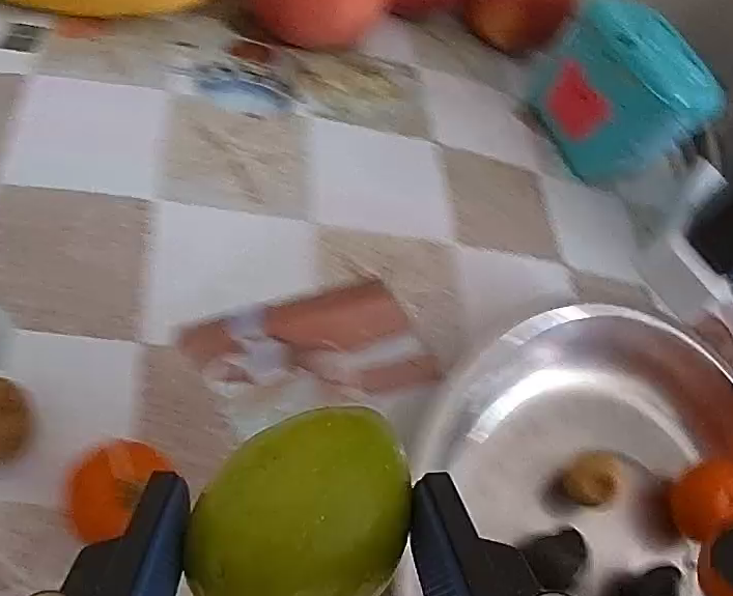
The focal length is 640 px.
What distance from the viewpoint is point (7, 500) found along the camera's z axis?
175mm

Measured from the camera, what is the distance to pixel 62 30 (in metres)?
0.269

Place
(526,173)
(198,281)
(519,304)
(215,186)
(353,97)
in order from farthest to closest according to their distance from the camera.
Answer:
(526,173), (353,97), (519,304), (215,186), (198,281)

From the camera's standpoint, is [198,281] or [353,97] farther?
[353,97]

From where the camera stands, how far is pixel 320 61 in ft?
1.046

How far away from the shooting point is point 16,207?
22.0cm

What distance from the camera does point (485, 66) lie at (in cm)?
37.7

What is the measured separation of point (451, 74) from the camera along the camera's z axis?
14.05 inches

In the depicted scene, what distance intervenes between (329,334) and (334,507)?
0.144m

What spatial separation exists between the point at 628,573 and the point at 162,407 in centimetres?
21.1

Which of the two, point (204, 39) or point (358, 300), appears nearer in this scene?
point (358, 300)

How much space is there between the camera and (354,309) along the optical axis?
10.07 inches

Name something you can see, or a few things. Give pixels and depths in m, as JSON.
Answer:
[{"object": "green fruit", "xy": [300, 544], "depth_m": 0.100}, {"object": "teal box", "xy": [624, 88], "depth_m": 0.304}, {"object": "checked cloth", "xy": [95, 171], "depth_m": 0.240}]

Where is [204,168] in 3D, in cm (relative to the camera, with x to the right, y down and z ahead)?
(-6.8, -5.5, 26.0)

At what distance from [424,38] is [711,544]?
1.026 feet

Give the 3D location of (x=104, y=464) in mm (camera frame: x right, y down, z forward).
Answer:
(-74, 48, 167)

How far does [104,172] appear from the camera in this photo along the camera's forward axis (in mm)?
241

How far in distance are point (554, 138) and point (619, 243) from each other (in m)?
0.073
